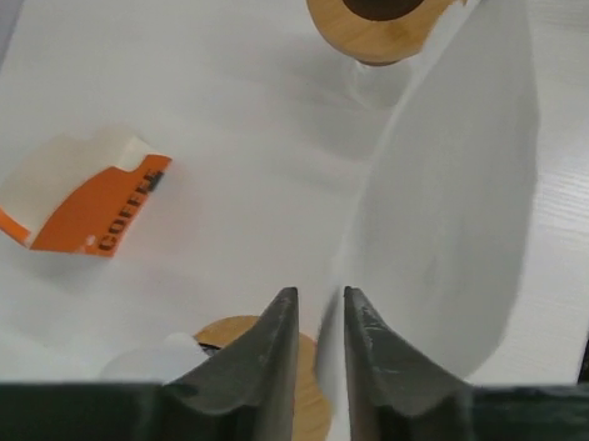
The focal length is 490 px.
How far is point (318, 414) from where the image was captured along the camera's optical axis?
0.315m

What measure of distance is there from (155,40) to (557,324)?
1.683ft

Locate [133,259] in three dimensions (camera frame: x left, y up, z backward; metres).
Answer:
(0.171, -0.042, -0.530)

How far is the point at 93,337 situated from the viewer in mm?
526

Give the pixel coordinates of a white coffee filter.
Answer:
(460, 185)

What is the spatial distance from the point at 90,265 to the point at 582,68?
53.7cm

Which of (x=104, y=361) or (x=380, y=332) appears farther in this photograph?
(x=104, y=361)

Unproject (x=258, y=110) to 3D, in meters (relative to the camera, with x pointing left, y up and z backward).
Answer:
(0.037, 0.115, -0.522)

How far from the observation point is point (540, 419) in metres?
0.031

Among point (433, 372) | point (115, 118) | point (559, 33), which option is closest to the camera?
point (433, 372)

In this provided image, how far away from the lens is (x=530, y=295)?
0.423 m

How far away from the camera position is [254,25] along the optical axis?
54.0 cm

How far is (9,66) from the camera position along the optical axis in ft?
2.030

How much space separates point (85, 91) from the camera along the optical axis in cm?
58.3

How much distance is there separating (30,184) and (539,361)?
46.5 cm

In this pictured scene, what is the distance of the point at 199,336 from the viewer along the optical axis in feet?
1.133

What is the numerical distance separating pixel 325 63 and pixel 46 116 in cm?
33.3

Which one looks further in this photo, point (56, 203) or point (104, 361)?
point (104, 361)
